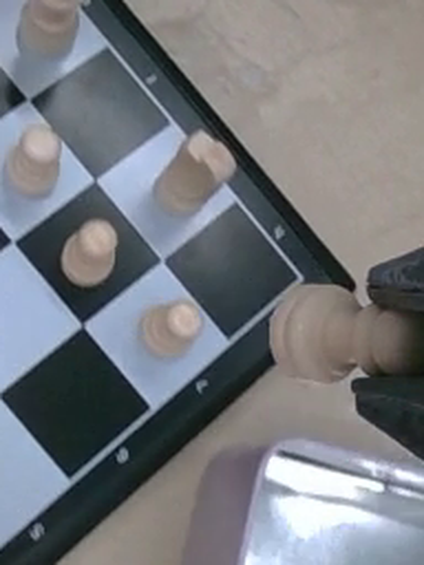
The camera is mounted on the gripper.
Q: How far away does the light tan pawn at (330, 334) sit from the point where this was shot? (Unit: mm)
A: 149
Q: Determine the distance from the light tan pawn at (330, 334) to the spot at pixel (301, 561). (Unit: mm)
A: 170
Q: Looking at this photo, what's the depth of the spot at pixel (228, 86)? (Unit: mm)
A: 330
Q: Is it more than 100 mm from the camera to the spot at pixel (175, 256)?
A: yes
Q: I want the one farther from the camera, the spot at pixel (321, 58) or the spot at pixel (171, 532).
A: spot at pixel (321, 58)
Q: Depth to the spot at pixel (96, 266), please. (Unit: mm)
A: 274
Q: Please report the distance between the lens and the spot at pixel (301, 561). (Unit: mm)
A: 299
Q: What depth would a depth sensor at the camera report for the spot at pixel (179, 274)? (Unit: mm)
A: 293
